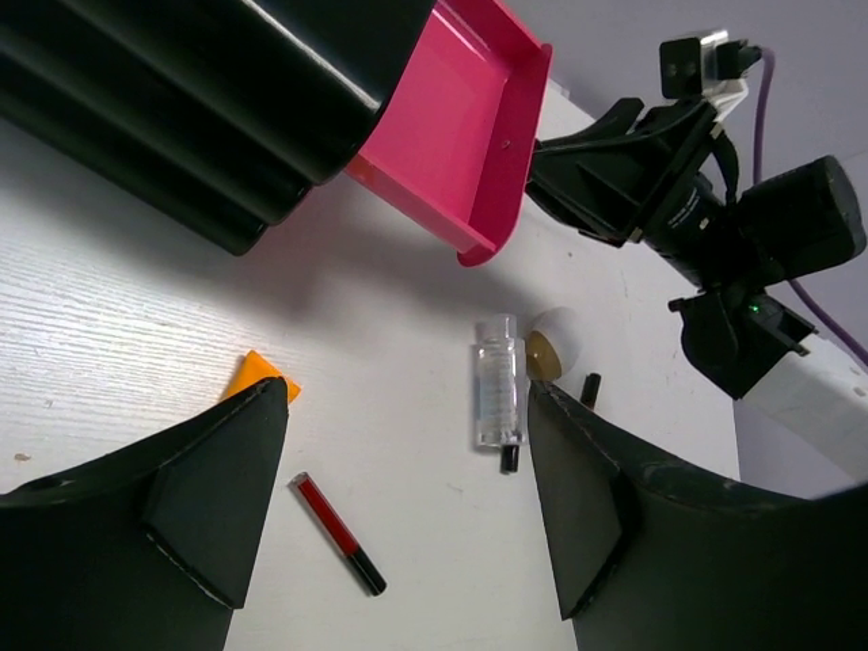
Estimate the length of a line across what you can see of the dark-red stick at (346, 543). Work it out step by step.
True span ≈ 10.5 cm
Edge pixels: (297, 476), (382, 593)
Span in the image = sqrt((382 - 297)^2 + (593 - 476)^2) = 145 px
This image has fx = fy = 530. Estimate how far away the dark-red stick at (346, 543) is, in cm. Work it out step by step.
Depth = focal length * true span / span in the image = 530 * 10.5 / 145 = 38.4 cm
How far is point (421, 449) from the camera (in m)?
0.434
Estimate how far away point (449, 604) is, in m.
0.422
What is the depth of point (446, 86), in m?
0.324
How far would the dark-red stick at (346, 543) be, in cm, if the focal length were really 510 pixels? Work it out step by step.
Depth = focal length * true span / span in the image = 510 * 10.5 / 145 = 36.9 cm
